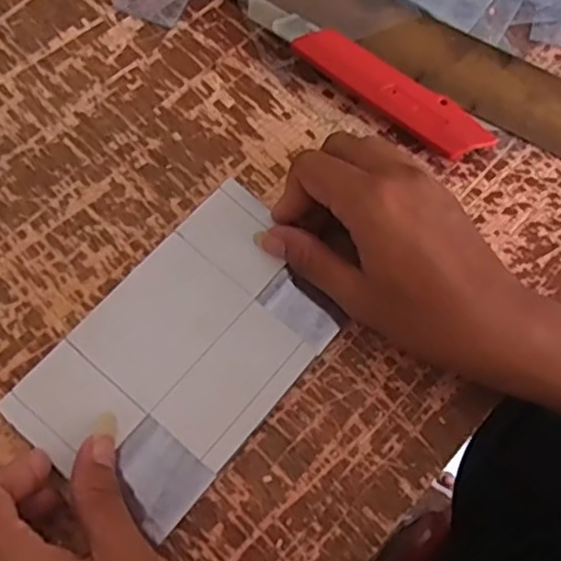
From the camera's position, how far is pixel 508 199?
38.1 centimetres

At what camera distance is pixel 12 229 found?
38.5cm

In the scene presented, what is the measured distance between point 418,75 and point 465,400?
0.200 m

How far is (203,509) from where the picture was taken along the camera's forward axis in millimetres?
334

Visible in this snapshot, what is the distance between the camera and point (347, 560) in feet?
1.066

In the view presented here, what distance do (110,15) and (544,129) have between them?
28.9 centimetres

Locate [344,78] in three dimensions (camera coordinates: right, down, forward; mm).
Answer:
(39, -122, 389)

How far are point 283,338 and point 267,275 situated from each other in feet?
0.118

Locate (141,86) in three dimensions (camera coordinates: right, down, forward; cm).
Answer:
(-8.6, -12.1, 41.3)

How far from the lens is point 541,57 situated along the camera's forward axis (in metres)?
0.411

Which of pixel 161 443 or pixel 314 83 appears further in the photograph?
pixel 314 83

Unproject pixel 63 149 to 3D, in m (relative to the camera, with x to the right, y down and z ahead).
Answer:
(-0.129, -0.079, 0.401)

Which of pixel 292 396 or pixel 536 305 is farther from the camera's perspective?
pixel 292 396

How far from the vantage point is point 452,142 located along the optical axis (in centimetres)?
37.5

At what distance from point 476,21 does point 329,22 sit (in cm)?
9.7

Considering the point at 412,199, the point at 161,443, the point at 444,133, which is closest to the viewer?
the point at 412,199

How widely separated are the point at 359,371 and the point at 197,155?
6.28 inches

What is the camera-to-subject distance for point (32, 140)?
40.3 centimetres

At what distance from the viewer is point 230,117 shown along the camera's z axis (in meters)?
0.404

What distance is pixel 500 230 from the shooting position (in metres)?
0.375

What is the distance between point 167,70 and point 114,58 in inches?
1.40

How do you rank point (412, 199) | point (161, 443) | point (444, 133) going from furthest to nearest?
point (444, 133) → point (161, 443) → point (412, 199)

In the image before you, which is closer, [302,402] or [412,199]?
[412,199]
